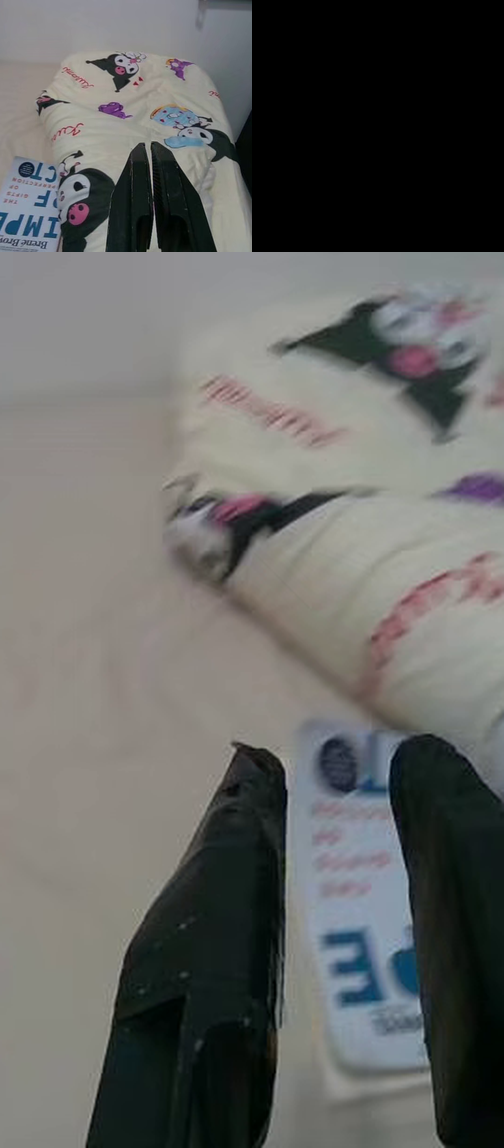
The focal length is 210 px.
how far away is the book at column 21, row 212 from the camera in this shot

Approximately 43.7 centimetres.

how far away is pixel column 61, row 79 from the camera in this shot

Approximately 81.8 centimetres.

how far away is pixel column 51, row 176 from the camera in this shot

Approximately 51.5 centimetres.

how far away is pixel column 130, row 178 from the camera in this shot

Approximately 8.2 centimetres.

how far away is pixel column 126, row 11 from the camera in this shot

Approximately 89.9 centimetres.

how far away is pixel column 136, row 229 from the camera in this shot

Approximately 6.4 centimetres.

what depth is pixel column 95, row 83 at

Approximately 83.1 centimetres.

